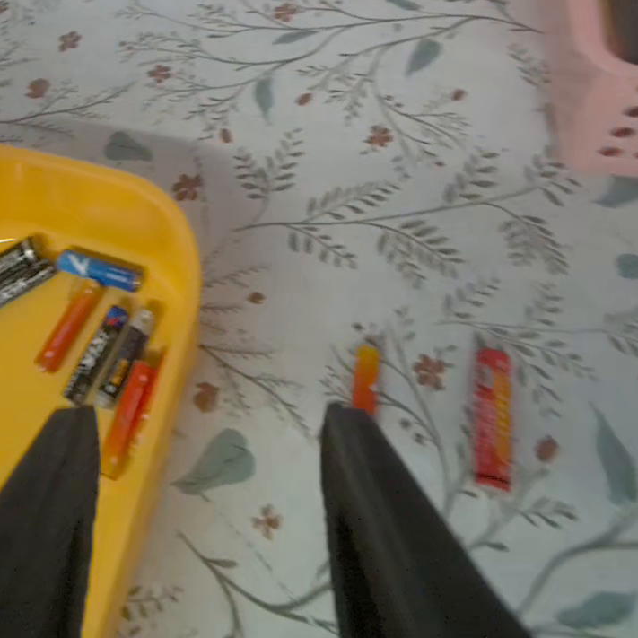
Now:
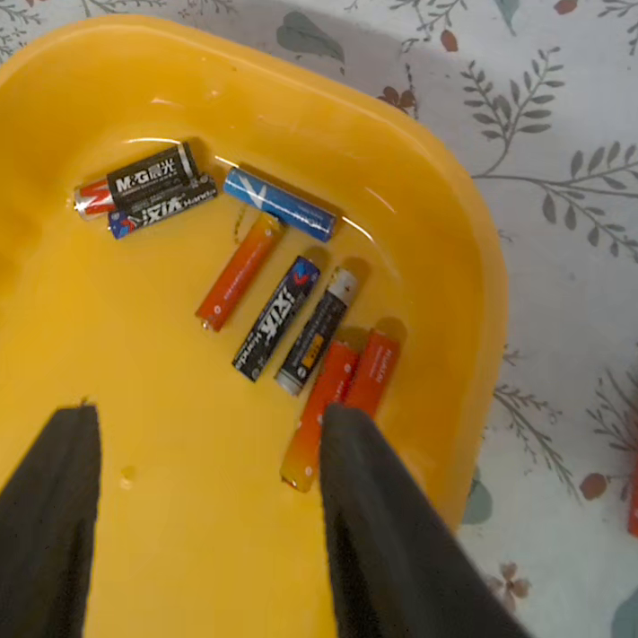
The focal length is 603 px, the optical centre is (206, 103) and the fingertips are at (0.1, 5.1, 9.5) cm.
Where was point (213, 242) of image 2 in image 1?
[51, 308]
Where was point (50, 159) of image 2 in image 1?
out of view
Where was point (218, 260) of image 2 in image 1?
[53, 320]
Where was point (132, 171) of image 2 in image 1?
out of view
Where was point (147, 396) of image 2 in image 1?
out of view
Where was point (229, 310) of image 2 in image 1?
[60, 354]
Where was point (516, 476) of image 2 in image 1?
[272, 438]
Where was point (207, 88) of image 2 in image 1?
[39, 192]
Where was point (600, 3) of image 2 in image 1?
[327, 94]
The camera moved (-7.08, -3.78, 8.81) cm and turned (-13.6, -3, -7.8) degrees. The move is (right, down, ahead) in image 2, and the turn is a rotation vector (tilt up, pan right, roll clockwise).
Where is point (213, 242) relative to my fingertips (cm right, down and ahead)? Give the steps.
Same point in image 1: (51, 308)
Lens distortion: small
With the camera's turn undone = (51, 308) rotated by (13.6, 3, 7.8) degrees = (75, 137)
Shift in x = 75 - 213 = -138 px
Pixels from centre = 75 - 206 = -131 px
Depth = (focal length * move right - pixels from centre * move ahead) / shift = (603 * (-7.08) - (-131) * 8.81) / (-138) = (-4269.24 - (-1154.11)) / (-138) = -3115.13 / (-138) = 22.6 cm
Right of the camera ~ 0.2 cm
Down from the camera ~ 4.9 cm
From the fingertips = (right, down, depth) - fingertips = (0.2, 4.9, 22.6) - (0.1, 5.1, 9.5) = (0.1, -0.2, 13.1) cm
Would the fingertips close on that exact spot? no
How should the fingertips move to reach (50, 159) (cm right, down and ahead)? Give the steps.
Same point in image 1: out of view, so can't triangulate
Estimated depth ~ 23.5 cm
Right of the camera ~ -6.1 cm
Down from the camera ~ 2.0 cm
From the fingertips = (right, down, depth) - fingertips = (-6.1, 2.0, 23.5) - (0.1, 5.1, 9.5) = (-6.2, -3.1, 14.0) cm
Would the fingertips close on that exact spot? no
